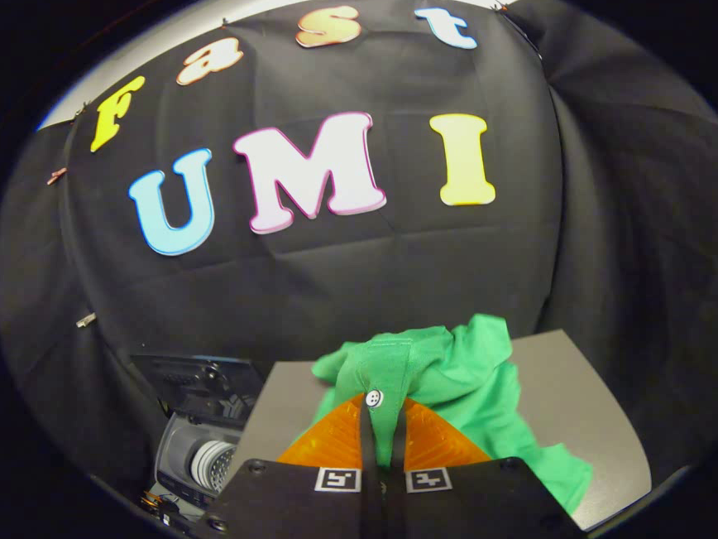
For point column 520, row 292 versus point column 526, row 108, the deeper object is point column 520, row 292.
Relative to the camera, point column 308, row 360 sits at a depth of 32.3 inches.
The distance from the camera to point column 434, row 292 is 29.9 inches.
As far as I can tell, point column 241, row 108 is 22.1 inches from the camera.
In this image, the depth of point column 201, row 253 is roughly 27.1 inches.
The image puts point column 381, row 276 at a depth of 29.0 inches.
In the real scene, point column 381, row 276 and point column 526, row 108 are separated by 28.4 inches, point to point.
